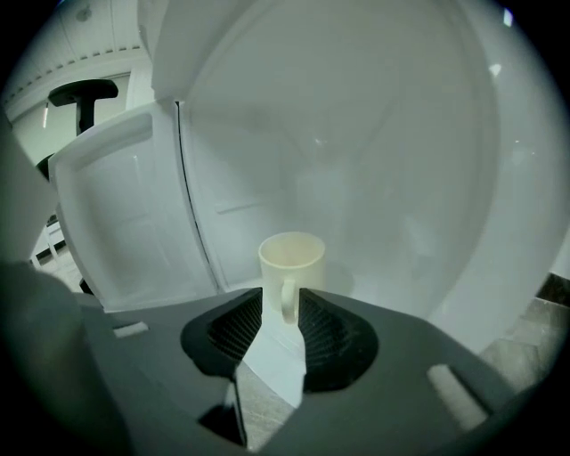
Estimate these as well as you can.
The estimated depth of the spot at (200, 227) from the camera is 16.9 cm.
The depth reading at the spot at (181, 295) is 19.2 cm.
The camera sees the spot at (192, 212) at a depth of 16.0 cm.
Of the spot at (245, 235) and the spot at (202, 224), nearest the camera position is the spot at (202, 224).
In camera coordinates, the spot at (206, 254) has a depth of 18.6 cm.
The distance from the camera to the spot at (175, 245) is 16.4 cm.
